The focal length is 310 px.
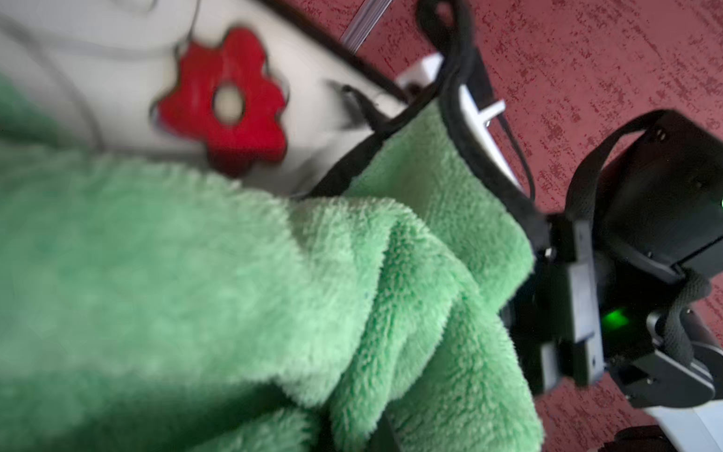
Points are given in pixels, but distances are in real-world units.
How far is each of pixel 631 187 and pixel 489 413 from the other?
15.3cm

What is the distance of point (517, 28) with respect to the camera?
0.571 meters

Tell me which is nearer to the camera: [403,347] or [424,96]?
[403,347]

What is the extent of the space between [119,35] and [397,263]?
8.0 cm

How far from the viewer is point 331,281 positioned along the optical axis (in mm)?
65

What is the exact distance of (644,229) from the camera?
16.2cm

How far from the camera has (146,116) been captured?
0.077 m

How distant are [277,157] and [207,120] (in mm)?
23

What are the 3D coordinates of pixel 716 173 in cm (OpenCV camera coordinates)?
(15.4, -2.1, 14.0)

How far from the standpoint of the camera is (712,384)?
0.182 meters

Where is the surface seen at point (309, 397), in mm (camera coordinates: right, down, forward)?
(-11, 35, 67)

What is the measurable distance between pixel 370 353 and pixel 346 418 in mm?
14

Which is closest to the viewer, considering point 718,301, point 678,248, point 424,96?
point 424,96

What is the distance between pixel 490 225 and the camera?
3.25 inches

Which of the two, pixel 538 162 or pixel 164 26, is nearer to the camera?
pixel 164 26

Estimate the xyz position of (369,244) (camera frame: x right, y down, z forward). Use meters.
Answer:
(0.002, 0.004, 0.072)

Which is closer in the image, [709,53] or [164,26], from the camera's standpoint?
[164,26]

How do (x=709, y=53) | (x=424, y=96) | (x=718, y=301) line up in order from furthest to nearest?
1. (x=718, y=301)
2. (x=709, y=53)
3. (x=424, y=96)

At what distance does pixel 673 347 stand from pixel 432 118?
200 mm

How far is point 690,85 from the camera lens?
1.570 feet

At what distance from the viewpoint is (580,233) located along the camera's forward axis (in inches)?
4.87

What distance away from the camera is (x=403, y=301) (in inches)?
2.89

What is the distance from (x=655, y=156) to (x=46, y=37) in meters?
0.228
